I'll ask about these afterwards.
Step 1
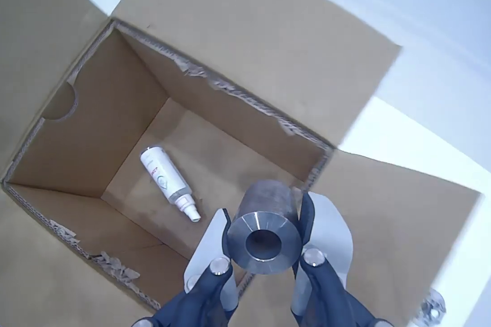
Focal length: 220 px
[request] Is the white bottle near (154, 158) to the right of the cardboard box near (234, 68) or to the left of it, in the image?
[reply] Left
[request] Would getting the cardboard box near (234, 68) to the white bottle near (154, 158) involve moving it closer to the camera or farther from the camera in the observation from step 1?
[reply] Farther
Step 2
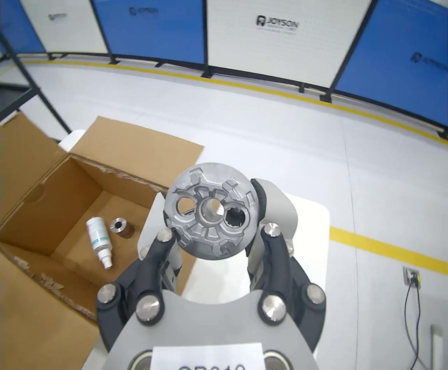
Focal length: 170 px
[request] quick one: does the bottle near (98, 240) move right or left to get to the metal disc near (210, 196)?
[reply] Right
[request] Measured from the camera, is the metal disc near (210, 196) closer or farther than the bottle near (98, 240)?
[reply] Closer
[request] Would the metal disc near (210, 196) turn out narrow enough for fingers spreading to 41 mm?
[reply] No
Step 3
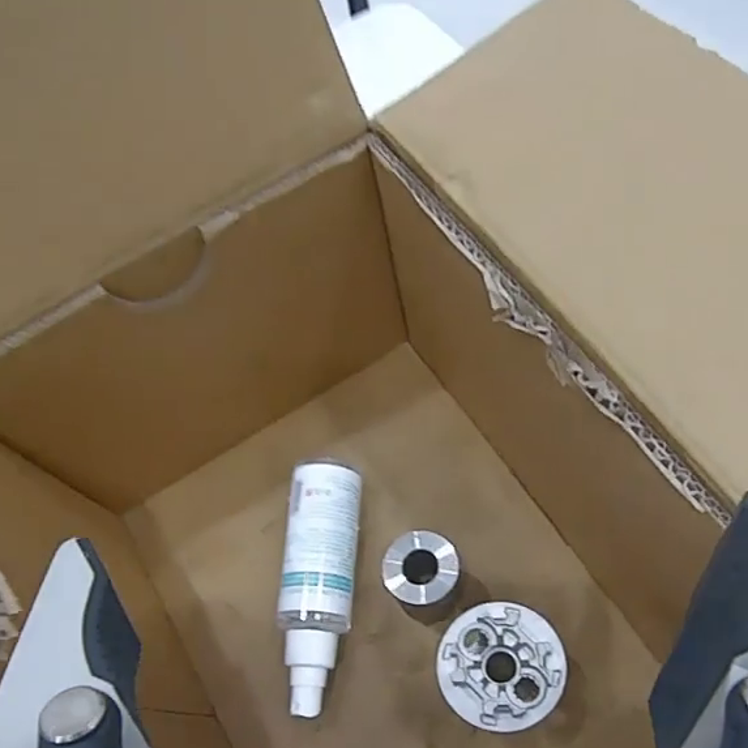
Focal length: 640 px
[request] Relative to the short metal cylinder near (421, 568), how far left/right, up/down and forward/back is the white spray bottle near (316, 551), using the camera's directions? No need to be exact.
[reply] Left: 54 mm; up: 8 mm; forward: 6 mm
